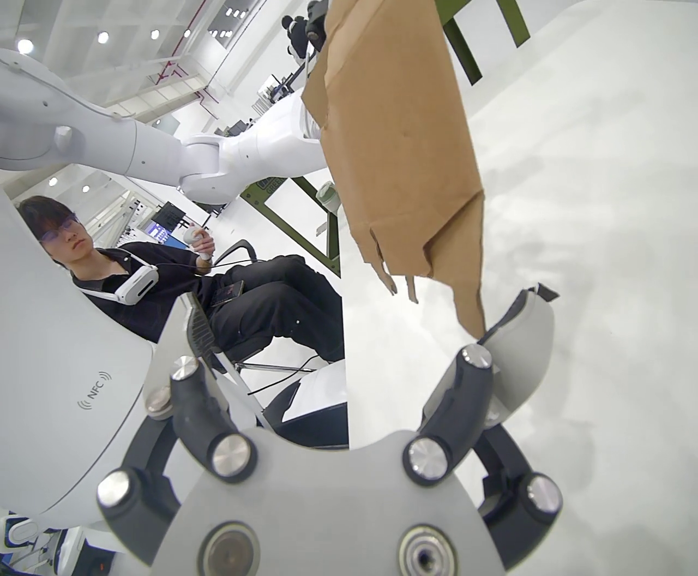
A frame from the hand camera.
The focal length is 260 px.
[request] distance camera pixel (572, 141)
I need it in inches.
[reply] 10.6 inches
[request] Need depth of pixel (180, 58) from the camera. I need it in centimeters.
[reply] 544.4 centimeters
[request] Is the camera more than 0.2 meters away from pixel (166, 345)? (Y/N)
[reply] N
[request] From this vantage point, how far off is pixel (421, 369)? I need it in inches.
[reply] 10.8 inches
